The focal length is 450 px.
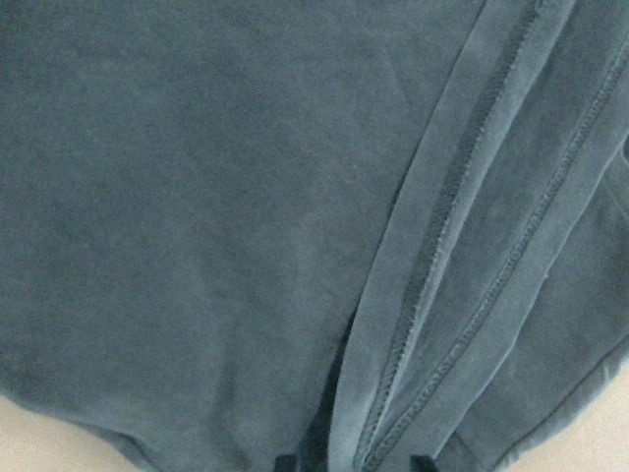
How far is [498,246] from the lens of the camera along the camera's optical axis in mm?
193

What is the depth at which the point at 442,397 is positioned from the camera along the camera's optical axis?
190 millimetres

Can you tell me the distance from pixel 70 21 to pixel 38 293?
0.310 ft

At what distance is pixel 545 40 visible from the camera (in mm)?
198

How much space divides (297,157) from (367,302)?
0.063m

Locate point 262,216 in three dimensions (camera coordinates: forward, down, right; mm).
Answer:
(174, -7, -20)

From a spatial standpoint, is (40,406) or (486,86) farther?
(486,86)

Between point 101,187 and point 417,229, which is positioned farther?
point 417,229

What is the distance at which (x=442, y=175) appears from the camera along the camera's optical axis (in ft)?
0.612

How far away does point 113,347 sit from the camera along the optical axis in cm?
15.6

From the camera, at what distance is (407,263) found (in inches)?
7.18

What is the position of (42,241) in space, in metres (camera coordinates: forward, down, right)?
(0.153, 0.002, -0.092)

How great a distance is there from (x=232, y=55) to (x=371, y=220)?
8.3 cm

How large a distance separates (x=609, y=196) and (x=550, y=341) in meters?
0.071

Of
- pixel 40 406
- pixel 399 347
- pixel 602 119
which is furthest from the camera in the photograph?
pixel 602 119

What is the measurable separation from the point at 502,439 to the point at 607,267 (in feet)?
0.294

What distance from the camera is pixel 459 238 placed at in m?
0.190

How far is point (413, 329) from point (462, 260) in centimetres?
3.7

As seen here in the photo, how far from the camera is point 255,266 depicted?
0.565 feet

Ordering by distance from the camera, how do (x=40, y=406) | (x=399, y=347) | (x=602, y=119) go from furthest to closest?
(x=602, y=119)
(x=399, y=347)
(x=40, y=406)

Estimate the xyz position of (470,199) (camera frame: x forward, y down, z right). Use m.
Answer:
(0.188, -0.015, 0.064)

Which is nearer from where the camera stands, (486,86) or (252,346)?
(252,346)

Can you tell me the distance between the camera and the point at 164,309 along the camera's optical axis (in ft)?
0.531
